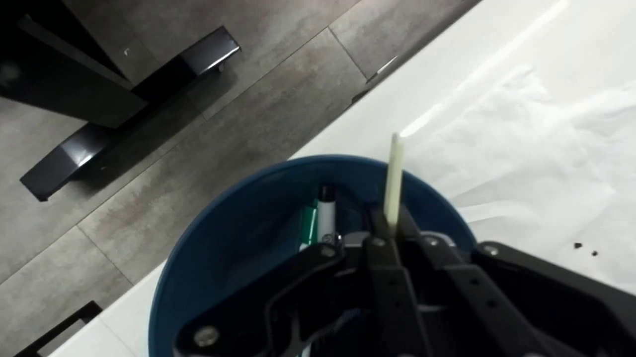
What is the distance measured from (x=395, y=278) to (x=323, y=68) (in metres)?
1.048

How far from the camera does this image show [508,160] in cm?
25.5

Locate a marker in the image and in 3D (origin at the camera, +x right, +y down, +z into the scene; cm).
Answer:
(326, 212), at (0.3, 1.8, 19.8)

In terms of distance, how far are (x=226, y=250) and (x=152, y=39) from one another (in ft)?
3.303

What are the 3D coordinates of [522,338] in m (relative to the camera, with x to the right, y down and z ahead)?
(0.041, 0.033, 0.075)

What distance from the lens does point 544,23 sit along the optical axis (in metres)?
0.254

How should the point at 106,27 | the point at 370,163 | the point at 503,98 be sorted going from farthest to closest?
the point at 106,27, the point at 503,98, the point at 370,163

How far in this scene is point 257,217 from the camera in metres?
0.198

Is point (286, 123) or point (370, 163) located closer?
point (370, 163)

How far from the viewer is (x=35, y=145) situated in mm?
983

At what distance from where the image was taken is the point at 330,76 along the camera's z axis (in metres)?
1.088

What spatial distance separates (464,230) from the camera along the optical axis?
0.189 metres

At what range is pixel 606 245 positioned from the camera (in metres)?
0.279

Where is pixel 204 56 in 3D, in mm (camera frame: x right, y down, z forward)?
(-287, -308, 902)

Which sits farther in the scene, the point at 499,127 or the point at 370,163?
the point at 499,127

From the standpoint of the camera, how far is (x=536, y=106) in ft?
0.840

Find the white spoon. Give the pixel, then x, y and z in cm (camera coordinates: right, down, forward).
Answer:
(394, 180), at (3.3, 0.0, 16.1)

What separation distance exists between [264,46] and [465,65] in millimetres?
902

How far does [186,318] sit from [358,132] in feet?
0.484
